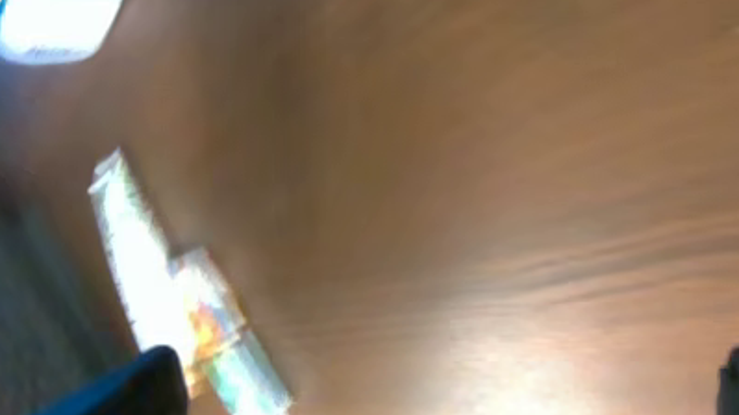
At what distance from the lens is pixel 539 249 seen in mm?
275

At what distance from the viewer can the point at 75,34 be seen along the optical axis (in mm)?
438

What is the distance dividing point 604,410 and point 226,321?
0.327m

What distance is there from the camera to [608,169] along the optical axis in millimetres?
233

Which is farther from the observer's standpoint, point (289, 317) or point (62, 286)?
point (62, 286)

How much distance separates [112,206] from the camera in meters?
0.556

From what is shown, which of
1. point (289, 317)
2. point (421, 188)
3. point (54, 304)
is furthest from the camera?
point (54, 304)

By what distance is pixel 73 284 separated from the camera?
79.2 centimetres

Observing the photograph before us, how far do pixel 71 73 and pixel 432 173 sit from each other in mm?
386

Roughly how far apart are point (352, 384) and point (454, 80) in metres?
0.256

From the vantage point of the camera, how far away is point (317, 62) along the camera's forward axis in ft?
1.066

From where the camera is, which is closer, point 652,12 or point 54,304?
point 652,12

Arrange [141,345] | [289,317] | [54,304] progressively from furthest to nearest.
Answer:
[54,304]
[141,345]
[289,317]

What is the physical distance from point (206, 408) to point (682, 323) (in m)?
0.536

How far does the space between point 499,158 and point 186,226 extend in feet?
1.063

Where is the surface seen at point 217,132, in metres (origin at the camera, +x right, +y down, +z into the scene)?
(-0.102, -0.052, 0.422)

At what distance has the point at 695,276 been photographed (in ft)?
0.747

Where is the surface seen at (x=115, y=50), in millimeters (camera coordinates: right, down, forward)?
(-190, -119, 472)

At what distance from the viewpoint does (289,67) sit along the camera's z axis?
34.2 cm

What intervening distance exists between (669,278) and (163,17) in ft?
1.141

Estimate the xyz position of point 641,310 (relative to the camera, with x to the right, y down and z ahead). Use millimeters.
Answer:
(118, 45, 252)

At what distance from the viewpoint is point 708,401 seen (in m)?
0.248

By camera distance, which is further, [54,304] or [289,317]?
[54,304]
